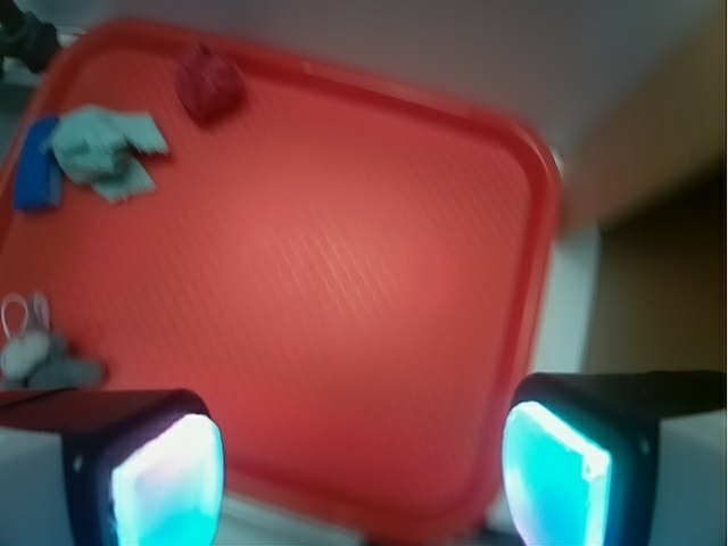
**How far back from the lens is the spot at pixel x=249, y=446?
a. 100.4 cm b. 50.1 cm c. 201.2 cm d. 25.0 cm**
d

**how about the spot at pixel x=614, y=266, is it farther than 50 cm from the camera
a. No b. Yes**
a

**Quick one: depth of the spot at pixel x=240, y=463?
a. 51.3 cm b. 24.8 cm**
b

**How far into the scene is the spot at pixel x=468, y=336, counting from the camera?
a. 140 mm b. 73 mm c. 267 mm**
c

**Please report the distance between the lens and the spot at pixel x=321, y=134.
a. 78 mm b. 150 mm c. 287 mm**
c

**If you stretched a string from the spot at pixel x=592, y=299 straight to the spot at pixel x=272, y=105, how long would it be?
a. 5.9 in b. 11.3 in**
b

